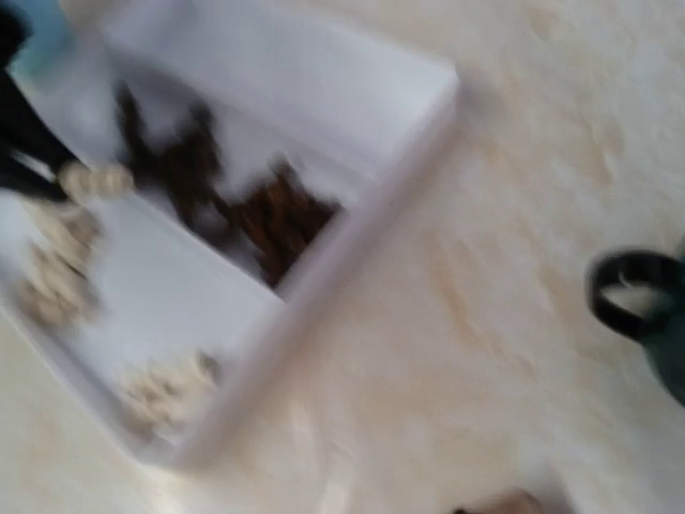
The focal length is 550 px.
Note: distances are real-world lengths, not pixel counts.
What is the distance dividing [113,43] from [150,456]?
30.0 cm

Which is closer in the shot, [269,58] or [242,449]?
[242,449]

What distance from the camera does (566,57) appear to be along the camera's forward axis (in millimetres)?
327

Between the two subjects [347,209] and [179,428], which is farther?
[347,209]

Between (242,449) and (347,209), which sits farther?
(347,209)

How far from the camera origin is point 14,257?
340mm

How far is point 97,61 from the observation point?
1.275ft

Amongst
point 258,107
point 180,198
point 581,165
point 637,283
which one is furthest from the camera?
point 258,107

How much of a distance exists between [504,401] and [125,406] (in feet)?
0.64

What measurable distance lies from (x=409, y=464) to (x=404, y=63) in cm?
22.5

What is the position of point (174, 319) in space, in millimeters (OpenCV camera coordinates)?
(-91, 35, 297)

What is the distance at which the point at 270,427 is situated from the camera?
264 mm

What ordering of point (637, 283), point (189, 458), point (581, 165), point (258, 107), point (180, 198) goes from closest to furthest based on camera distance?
point (637, 283) → point (189, 458) → point (581, 165) → point (180, 198) → point (258, 107)

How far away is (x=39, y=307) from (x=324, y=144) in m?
0.20

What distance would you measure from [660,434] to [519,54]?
0.24 meters

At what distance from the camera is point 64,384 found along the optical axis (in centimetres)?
29.6

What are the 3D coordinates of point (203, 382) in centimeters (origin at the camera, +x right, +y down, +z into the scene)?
(-6.7, 6.3, 26.6)

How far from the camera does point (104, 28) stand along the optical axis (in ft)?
1.25

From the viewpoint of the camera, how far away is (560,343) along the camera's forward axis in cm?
25.3

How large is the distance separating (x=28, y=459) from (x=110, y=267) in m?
0.12

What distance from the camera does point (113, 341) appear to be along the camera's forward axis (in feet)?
0.98

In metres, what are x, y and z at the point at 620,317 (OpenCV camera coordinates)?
(0.127, 0.027, 0.229)

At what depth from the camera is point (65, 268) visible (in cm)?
31.5
